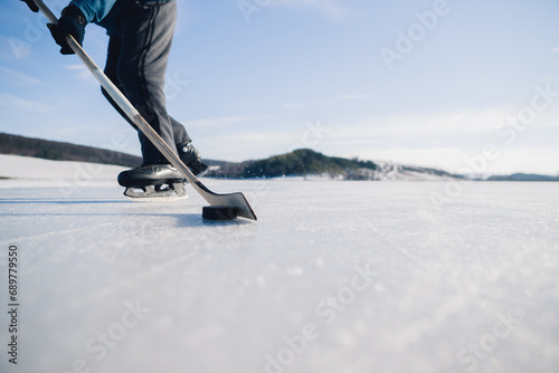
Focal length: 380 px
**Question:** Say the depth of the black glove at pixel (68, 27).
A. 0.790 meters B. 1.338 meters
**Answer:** B.

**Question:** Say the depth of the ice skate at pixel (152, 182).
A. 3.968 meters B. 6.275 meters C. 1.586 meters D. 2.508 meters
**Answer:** C.

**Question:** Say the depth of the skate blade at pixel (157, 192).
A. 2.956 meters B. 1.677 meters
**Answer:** B.

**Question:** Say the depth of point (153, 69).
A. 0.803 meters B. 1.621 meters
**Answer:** B.

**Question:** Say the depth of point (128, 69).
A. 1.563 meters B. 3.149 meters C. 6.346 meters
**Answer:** A.

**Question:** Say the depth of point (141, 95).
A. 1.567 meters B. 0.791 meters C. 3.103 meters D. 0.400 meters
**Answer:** A.

